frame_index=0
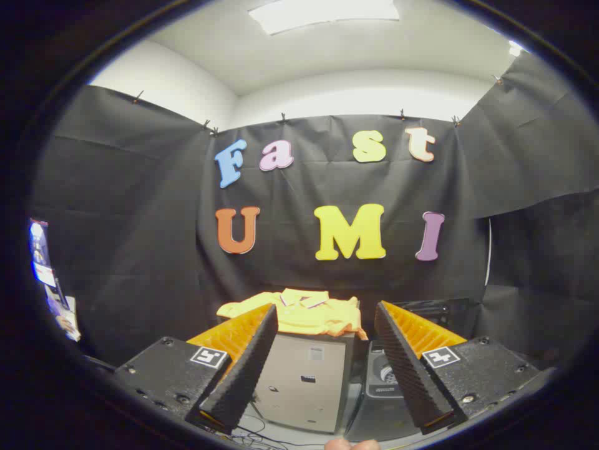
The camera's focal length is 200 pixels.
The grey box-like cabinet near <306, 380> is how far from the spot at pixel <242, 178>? Around 1.371 meters
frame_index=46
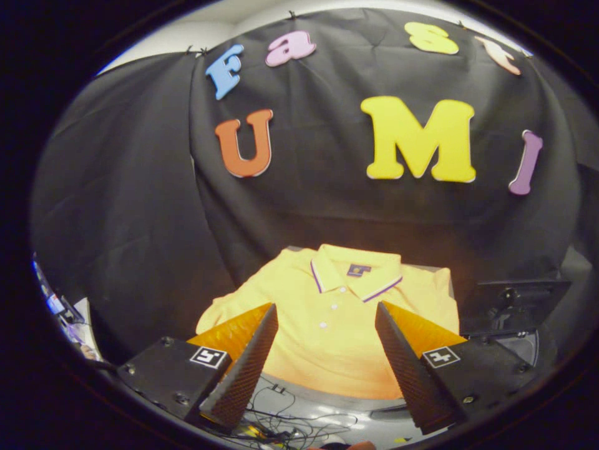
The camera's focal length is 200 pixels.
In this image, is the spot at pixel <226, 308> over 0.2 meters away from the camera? Yes
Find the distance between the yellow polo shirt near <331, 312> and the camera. Around 0.313 meters
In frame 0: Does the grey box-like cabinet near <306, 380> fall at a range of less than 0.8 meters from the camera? Yes
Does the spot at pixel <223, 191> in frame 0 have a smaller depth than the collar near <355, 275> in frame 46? No
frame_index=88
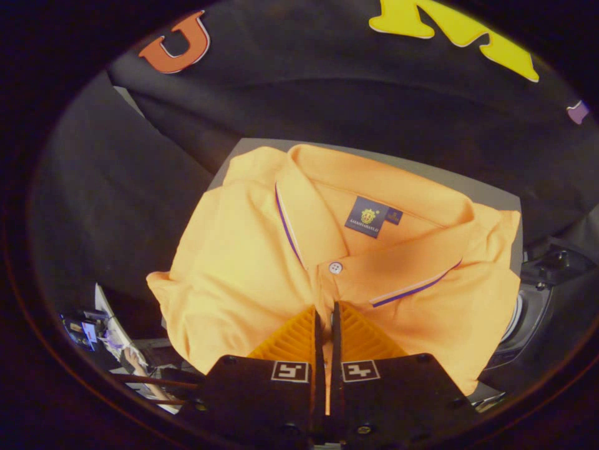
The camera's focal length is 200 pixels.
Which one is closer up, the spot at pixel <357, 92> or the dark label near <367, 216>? The dark label near <367, 216>
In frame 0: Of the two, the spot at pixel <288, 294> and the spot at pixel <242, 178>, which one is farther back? The spot at pixel <242, 178>
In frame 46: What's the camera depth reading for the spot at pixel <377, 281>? Around 0.354 meters
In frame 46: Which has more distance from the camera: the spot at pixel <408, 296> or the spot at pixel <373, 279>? The spot at pixel <373, 279>
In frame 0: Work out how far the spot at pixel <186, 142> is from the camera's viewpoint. Around 1.322 meters
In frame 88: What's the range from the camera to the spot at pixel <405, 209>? Around 0.181 meters
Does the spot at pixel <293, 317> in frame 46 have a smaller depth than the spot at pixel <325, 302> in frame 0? Yes
